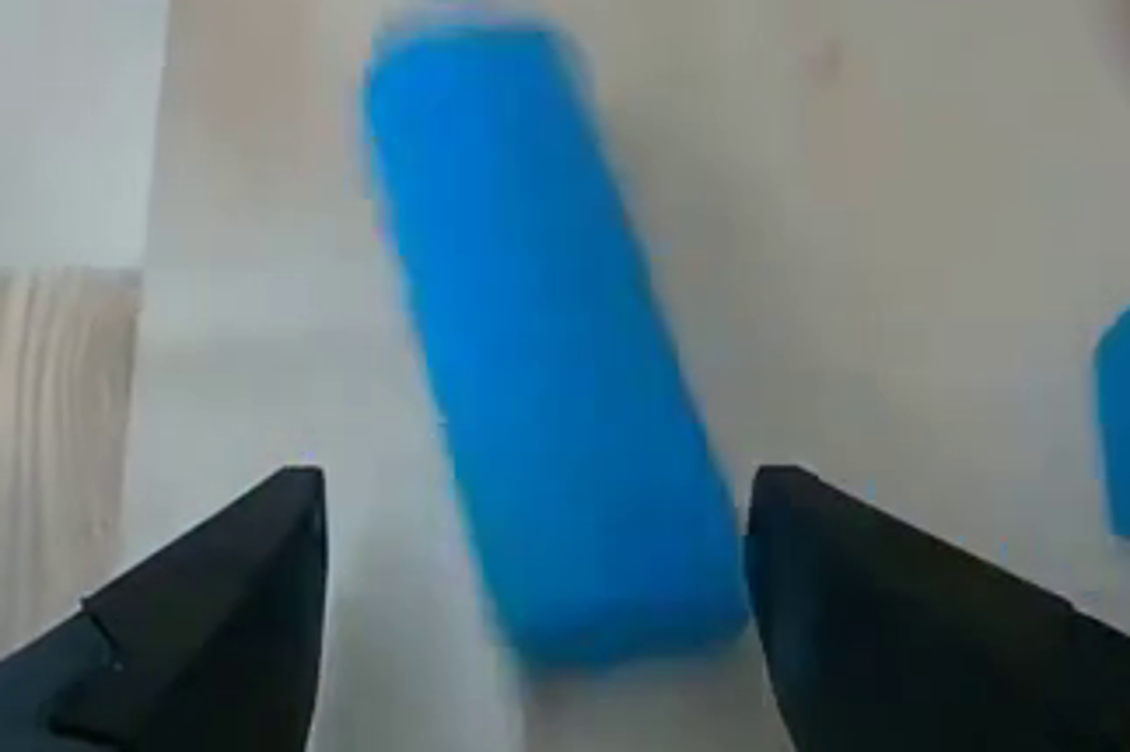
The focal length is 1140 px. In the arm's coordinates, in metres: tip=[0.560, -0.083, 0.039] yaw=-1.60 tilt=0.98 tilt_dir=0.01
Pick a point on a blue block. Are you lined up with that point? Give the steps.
Blue block: pixel (547, 438)
Going straight down, the gripper lands at: (541, 541)
Error right in the picture: about 0.002 m
Error up in the picture: about 0.011 m
Picture right, in the arm's axes = (cos(yaw), sin(yaw)) = (cos(-1.60), sin(-1.60)) = (-0.029, -1.000)
Picture up, in the arm's axes = (-sin(yaw), cos(yaw)) = (1.000, -0.029)
Move = error right * picture right + error up * picture up = 0.002 * (-0.029, -1.000) + 0.011 * (1.000, -0.029) = (0.011, -0.002) m
New position = tip + move = (0.560, -0.083) + (0.011, -0.002) = (0.571, -0.085) m
Distance to move = sqrt(0.011^2 + (-0.002)^2) = 0.011 m
Lined up (within 0.02 m)? 0.011 < 0.02, so yes
